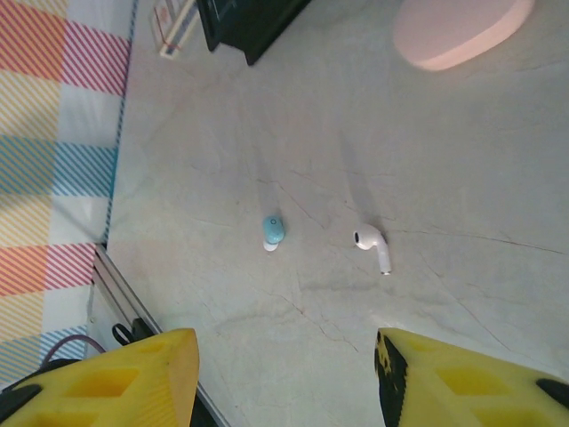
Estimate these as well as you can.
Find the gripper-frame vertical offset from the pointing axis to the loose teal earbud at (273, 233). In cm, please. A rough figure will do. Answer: 6 centimetres down
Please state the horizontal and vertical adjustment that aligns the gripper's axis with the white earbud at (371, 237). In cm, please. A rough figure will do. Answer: 5 centimetres to the right, then 3 centimetres down
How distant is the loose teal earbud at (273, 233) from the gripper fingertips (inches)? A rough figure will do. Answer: 7 inches
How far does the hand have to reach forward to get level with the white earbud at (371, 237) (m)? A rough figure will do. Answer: 0.11 metres
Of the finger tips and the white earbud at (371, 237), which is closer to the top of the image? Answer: the white earbud at (371, 237)
